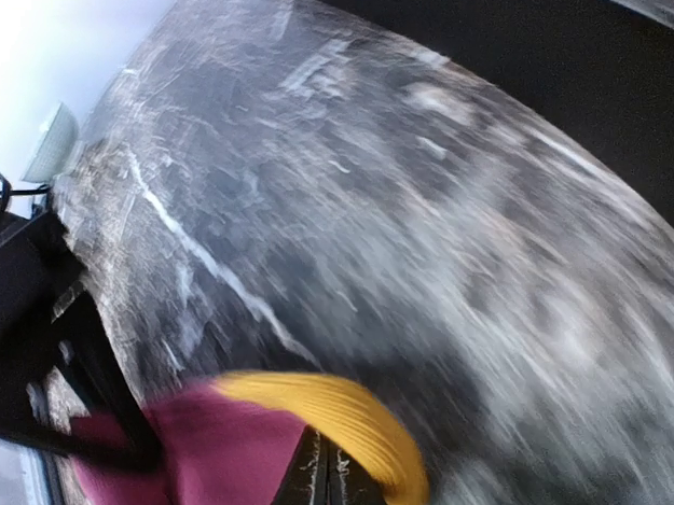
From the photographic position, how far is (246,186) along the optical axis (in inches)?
6.27

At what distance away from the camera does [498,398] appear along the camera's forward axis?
8.2cm

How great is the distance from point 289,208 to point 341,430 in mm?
86

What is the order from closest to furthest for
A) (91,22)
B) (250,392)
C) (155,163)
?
1. (250,392)
2. (155,163)
3. (91,22)

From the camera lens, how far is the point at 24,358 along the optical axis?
3.41 inches

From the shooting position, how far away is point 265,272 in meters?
0.14

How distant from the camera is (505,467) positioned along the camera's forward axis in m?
0.07

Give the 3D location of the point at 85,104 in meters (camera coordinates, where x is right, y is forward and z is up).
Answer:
(-0.403, 0.466, 0.238)

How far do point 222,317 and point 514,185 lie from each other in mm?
115

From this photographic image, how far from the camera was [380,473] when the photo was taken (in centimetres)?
7.0

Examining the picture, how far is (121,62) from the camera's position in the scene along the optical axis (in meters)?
0.45

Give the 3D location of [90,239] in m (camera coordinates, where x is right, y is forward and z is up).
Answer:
(-0.201, 0.255, 0.010)

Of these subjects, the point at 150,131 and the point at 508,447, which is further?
the point at 150,131

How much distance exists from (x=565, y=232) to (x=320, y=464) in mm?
84

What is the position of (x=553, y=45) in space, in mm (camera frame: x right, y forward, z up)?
(49, 64, 46)

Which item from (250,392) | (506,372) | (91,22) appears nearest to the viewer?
(506,372)

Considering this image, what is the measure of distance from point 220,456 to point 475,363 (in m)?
0.09

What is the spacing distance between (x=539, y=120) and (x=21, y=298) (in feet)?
0.56

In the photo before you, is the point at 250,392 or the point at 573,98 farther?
the point at 250,392

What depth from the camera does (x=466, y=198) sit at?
10.4 centimetres

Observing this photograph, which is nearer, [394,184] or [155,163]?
[394,184]

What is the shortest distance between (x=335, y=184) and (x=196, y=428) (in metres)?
0.10

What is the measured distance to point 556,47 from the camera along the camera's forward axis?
6.4 cm
